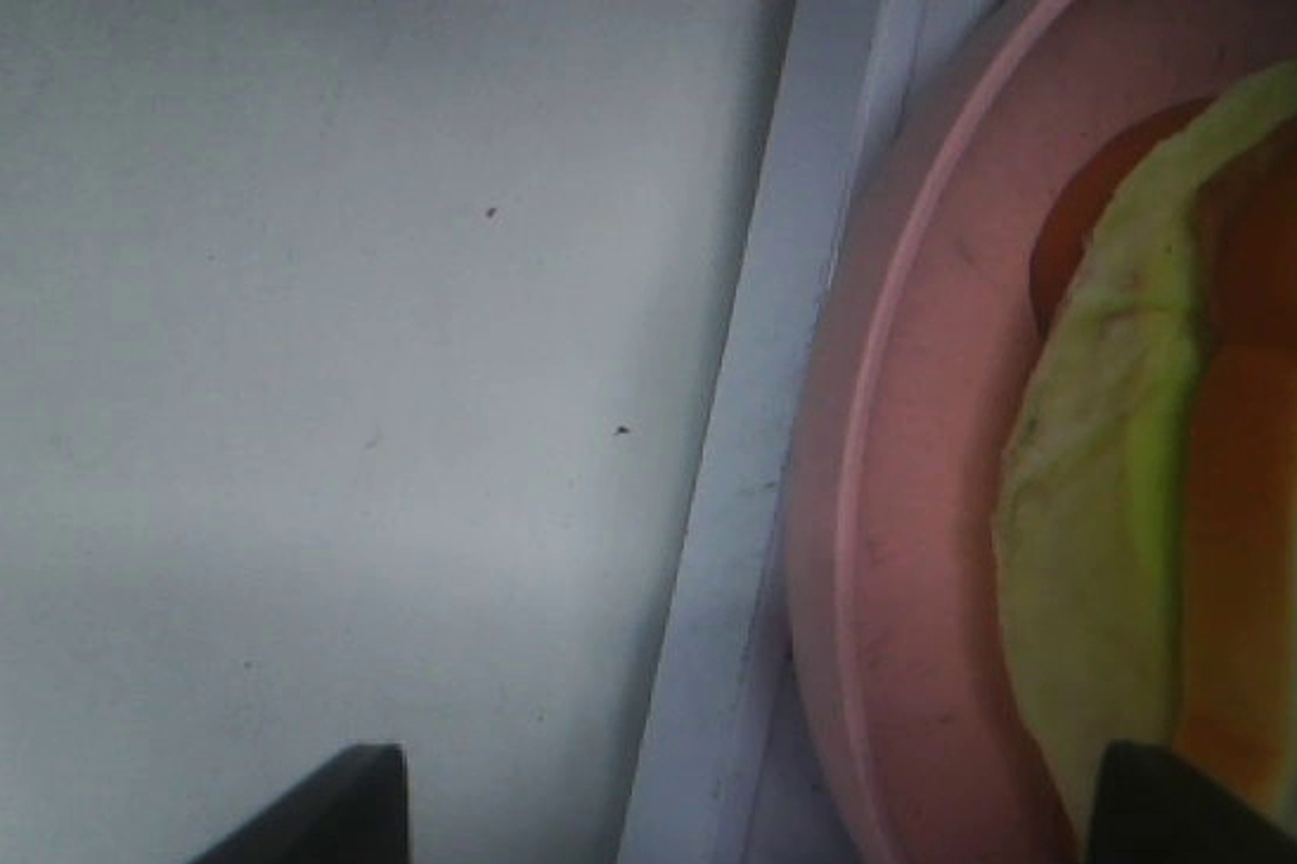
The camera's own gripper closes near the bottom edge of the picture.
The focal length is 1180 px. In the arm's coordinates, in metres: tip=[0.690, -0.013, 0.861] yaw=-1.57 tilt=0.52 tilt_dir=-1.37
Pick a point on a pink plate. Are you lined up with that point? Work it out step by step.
Pink plate: at (926, 344)
Where the gripper would land: (433, 548)
Error right in the picture ≈ 0.066 m
Error up in the picture ≈ 0.040 m
Picture right, in the arm's axes = (cos(yaw), sin(yaw)) = (cos(-1.57), sin(-1.57)) = (0.001, -1.000)
Picture up, in the arm's axes = (-sin(yaw), cos(yaw)) = (1.000, 0.001)
Move = error right · picture right + error up · picture up = 0.066 · (0.001, -1.000) + 0.040 · (1.000, 0.001) = (0.040, -0.066) m
Goal = tip + move = (0.690, -0.013) + (0.040, -0.066) = (0.730, -0.079) m
Length of the move = √(0.040² + (-0.066)²) = 0.077 m
Lined up (within 0.02 m)? 0.077 ≥ 0.02, so no
